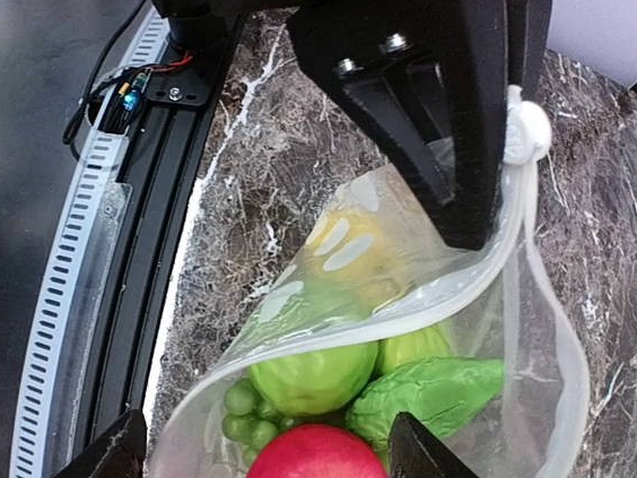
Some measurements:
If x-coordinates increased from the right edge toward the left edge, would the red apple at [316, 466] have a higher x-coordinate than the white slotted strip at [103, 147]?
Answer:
no
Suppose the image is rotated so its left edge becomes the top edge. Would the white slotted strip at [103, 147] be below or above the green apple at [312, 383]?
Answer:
above
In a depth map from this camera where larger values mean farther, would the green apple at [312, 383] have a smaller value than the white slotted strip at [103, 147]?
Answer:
yes
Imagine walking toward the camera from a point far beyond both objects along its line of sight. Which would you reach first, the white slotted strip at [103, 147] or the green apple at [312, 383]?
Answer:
the white slotted strip
